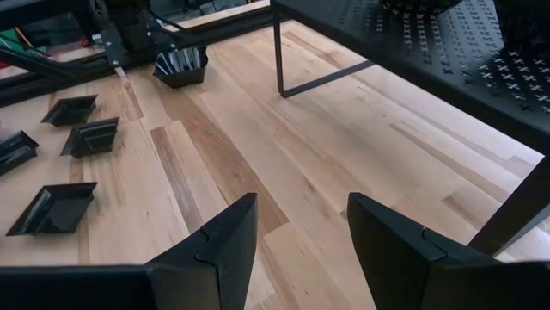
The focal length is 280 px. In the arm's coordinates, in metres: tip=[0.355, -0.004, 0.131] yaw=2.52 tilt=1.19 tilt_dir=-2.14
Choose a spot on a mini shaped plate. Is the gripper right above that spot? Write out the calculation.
Mini shaped plate: at (52, 214)
Spot straight below the gripper: below the image
Error right in the image ≈ -0.271 m
Error up in the image ≈ 0.105 m
Image right, in the arm's axes = (cos(yaw), sin(yaw)) = (cos(2.52), sin(2.52)) = (-0.813, 0.582)
Image up, in the arm's axes = (-sin(yaw), cos(yaw)) = (-0.582, -0.813)
Move = error right × image right + error up × image up = -0.271 × (-0.813, 0.582) + 0.105 × (-0.582, -0.813) = (0.159, -0.243) m
New position = tip + move = (0.355, -0.004) + (0.159, -0.243) = (0.514, -0.247) m
Distance to move = √(0.159² + (-0.243)²) = 0.290 m
Lined up (within 0.02 m)? 0.290 ≥ 0.02, so no
